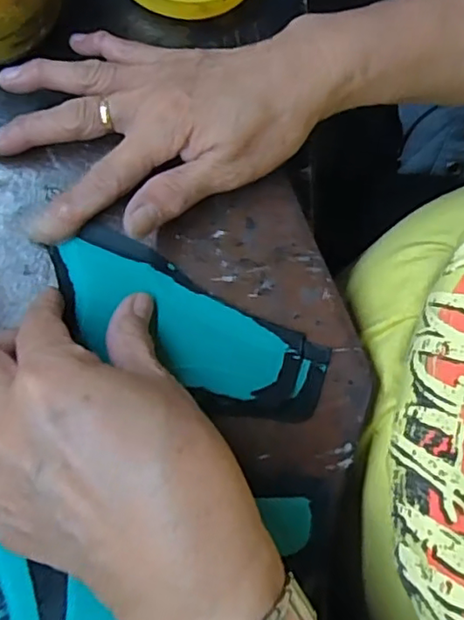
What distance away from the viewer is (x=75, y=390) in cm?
20.2

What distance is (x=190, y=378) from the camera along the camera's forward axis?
276mm

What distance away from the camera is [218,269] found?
0.295 metres

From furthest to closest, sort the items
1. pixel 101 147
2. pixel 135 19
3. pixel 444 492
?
pixel 135 19, pixel 101 147, pixel 444 492

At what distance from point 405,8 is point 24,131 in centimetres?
20.7

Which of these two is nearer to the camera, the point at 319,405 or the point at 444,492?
the point at 444,492

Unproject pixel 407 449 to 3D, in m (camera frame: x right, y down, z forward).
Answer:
(0.073, 0.056, 0.255)

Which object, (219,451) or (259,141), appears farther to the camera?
(259,141)

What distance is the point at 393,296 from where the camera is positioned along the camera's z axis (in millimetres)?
321

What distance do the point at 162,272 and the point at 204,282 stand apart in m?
0.022

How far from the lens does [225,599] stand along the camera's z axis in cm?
19.1

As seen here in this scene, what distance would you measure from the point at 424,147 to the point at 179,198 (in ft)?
0.956

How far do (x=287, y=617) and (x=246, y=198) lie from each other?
18.5 cm

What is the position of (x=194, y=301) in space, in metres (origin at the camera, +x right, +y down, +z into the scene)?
(-0.018, -0.005, 0.285)

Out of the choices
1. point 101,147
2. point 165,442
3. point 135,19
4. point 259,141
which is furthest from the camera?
point 135,19

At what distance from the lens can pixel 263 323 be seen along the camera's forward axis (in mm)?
287

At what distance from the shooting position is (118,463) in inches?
7.72

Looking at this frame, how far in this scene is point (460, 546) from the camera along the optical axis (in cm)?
22.1

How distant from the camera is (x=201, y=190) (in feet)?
0.909

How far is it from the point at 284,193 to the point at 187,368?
10.3cm

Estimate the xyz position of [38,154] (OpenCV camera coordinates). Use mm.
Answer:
(-103, -83, 300)

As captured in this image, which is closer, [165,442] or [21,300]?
[165,442]

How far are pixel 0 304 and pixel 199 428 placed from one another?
5.33 inches
